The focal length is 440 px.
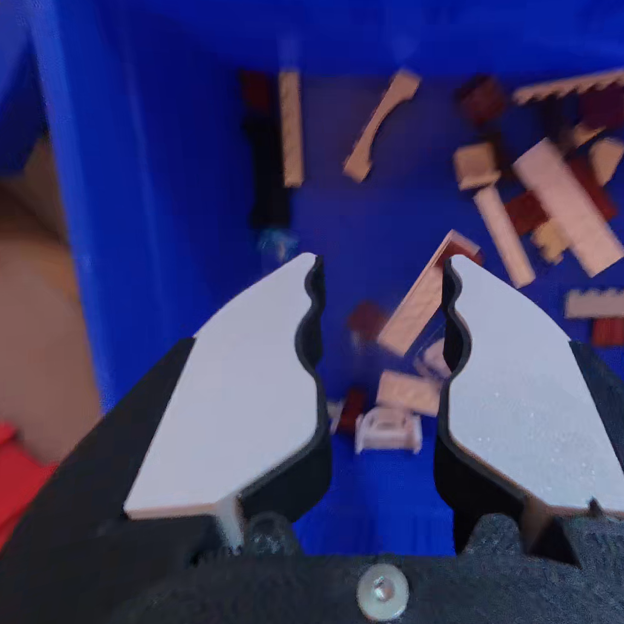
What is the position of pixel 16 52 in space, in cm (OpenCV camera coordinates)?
(-10.1, -9.2, 17.2)

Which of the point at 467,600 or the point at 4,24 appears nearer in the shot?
the point at 467,600

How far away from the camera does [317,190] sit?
0.680 feet

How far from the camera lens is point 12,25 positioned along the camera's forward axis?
169 mm

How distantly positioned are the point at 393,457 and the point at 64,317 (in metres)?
0.176

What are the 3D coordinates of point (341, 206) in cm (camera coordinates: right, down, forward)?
(1.7, -5.0, 20.7)

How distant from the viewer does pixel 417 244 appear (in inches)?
7.96

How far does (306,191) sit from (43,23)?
114 mm

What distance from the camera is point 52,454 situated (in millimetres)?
266

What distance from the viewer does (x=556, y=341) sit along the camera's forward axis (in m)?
0.086

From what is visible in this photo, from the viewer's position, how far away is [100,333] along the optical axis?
0.137 meters

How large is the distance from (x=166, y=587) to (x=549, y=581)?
0.044 meters

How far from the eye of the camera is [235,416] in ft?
0.263

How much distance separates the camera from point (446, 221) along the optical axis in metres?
0.196

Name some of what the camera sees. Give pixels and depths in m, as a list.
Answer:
- long tan flat brick plate (420, 296): 0.205 m

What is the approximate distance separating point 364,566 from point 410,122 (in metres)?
0.180
